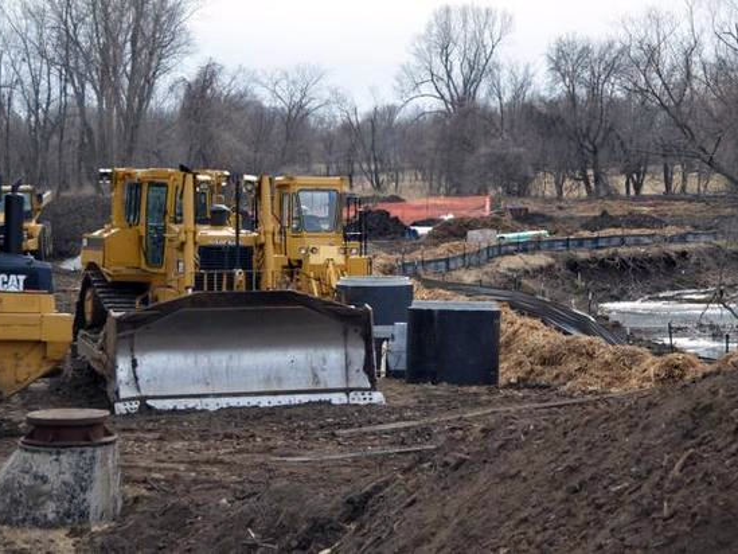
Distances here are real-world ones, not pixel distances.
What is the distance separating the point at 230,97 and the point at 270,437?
62.9m

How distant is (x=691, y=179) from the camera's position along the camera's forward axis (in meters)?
61.5

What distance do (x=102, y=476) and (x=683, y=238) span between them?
4940 centimetres

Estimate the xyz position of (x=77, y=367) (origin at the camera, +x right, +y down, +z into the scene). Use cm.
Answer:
(-397, 123, 1729)

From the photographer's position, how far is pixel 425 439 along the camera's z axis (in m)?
12.0

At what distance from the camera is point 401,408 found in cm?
1445

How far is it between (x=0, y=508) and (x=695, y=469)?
545cm

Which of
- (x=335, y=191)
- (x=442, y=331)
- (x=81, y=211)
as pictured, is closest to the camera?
(x=442, y=331)

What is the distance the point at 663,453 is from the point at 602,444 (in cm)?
68

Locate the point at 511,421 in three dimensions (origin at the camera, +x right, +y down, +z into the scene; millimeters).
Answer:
(1052, 1067, 9350)

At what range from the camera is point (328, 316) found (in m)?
15.1

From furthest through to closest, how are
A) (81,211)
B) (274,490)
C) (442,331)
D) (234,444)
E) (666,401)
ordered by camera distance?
1. (81,211)
2. (442,331)
3. (234,444)
4. (274,490)
5. (666,401)

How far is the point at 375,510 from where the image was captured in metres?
8.18

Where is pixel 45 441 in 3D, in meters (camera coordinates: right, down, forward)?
(-2.41, 1.23, 9.47)

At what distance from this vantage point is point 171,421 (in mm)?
13879

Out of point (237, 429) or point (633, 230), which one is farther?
point (633, 230)

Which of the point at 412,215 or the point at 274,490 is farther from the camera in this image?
the point at 412,215

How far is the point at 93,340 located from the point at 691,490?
37.4ft

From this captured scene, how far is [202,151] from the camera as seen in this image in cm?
6330

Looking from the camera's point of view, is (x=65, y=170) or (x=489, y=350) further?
(x=65, y=170)

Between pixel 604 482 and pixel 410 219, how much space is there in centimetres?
6349

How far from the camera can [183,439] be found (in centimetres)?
1297

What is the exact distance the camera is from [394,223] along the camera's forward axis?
204 ft
